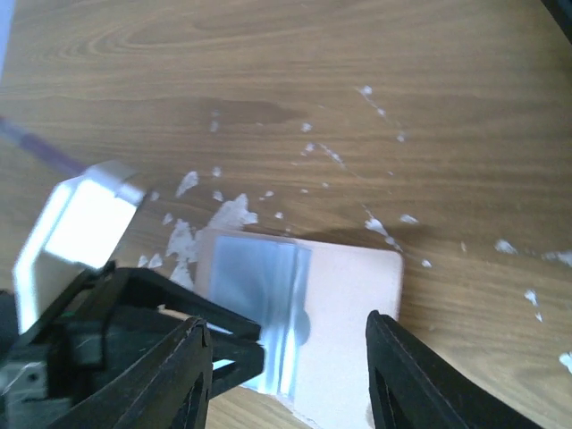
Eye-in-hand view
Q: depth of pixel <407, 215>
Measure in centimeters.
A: About 20.0cm
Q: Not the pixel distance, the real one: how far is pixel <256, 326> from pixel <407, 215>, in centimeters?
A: About 10.9cm
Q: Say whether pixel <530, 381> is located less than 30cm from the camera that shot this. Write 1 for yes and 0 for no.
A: 1
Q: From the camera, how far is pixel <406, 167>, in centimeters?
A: About 20.3cm
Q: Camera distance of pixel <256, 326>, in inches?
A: About 8.2in
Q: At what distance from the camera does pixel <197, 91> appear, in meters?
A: About 0.296m
